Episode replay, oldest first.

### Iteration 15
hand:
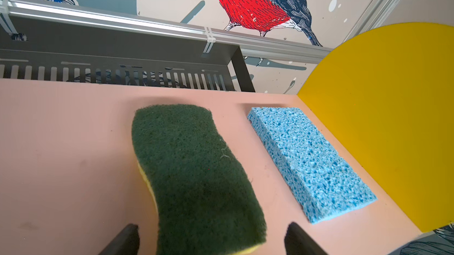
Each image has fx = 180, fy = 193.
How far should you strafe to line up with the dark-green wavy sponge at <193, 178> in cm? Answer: 1.1 centimetres left.

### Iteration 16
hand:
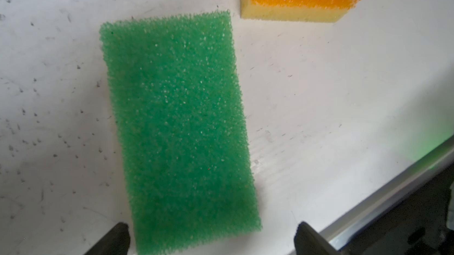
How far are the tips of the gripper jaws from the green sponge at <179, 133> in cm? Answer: 5.0 centimetres.

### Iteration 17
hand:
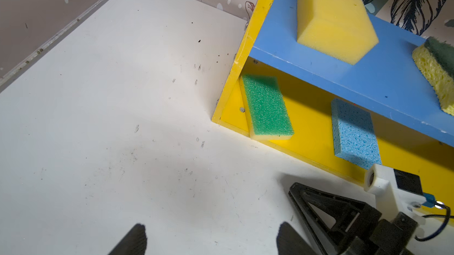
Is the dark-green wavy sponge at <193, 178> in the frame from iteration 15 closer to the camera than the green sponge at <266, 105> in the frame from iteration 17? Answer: Yes.
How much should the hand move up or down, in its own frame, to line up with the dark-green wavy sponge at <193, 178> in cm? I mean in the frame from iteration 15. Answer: 0.9 centimetres up.
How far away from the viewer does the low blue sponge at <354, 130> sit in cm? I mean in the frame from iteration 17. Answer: 32.9 centimetres.
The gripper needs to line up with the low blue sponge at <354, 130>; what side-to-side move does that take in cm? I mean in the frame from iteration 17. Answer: 25.7 centimetres right.
